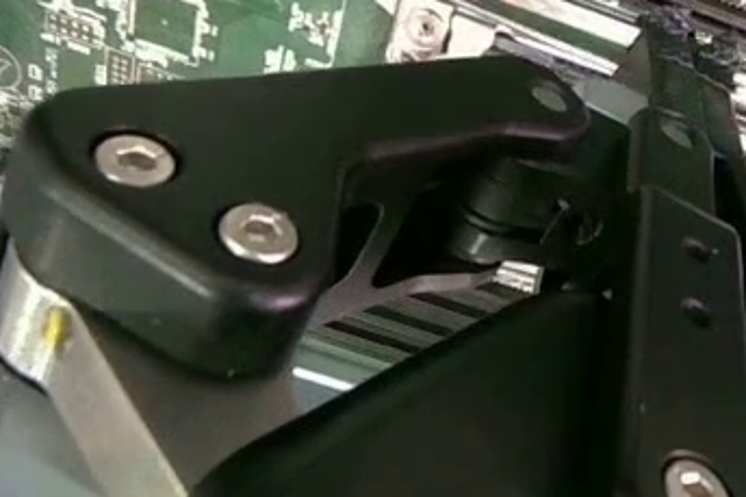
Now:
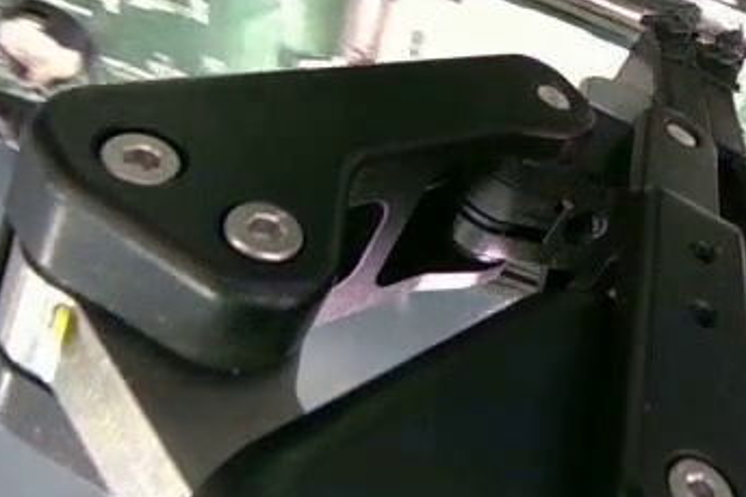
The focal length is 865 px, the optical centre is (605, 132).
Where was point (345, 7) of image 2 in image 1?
hidden
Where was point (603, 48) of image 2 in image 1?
hidden
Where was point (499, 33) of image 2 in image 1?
hidden
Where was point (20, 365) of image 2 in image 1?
on the gripper
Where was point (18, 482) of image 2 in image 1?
out of view
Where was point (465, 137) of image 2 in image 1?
on the gripper
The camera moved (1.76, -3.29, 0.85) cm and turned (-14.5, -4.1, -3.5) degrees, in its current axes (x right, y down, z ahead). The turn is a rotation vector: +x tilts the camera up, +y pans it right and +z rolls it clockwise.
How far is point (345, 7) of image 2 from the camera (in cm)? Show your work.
Match in image 1: hidden, so can't triangulate
Depth by eye ≈ 18.7 cm
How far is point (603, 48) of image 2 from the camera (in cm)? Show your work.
Match in image 1: hidden, so can't triangulate
Depth by eye ≈ 17.3 cm
